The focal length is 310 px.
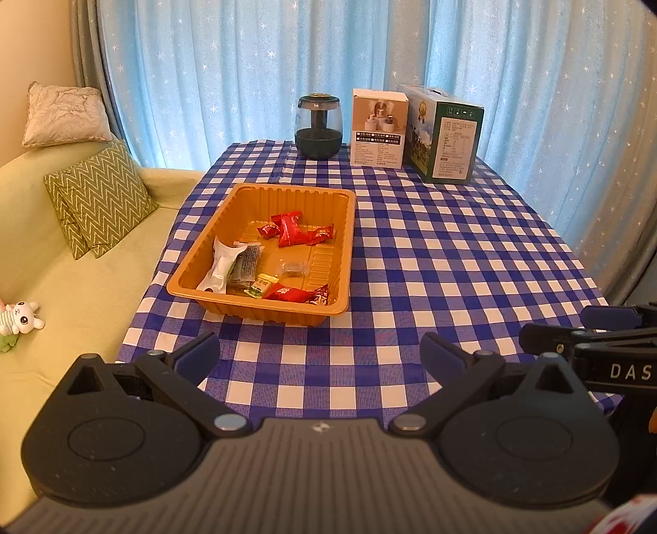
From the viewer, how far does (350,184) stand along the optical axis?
66.2 centimetres

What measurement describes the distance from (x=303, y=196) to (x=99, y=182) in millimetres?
958

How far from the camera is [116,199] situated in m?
1.01

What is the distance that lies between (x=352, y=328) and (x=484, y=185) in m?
0.57

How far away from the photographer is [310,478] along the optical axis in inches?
1.75

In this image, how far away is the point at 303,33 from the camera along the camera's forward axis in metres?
0.79

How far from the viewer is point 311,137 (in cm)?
74.7

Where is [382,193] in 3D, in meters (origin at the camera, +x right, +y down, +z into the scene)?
(0.131, -0.141, 0.631)

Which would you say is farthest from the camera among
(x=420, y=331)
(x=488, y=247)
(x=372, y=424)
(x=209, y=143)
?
(x=209, y=143)

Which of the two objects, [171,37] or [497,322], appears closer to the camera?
[497,322]

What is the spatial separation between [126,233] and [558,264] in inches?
54.40

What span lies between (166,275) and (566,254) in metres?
0.76

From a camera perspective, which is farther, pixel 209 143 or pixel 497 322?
pixel 209 143

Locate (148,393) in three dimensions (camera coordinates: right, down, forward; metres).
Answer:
(-0.053, 0.041, 0.077)

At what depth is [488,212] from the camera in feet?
1.94

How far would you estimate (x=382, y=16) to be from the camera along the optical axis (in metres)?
0.73

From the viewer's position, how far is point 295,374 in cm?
32.5

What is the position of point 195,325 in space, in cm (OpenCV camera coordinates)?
(-16.2, 8.5, 36.8)

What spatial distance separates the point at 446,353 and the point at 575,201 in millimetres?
1235

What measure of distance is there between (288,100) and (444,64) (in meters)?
0.55

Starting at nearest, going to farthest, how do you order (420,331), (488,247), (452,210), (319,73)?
(420,331), (488,247), (452,210), (319,73)

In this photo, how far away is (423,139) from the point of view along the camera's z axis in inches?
25.61

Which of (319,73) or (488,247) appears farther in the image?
(319,73)
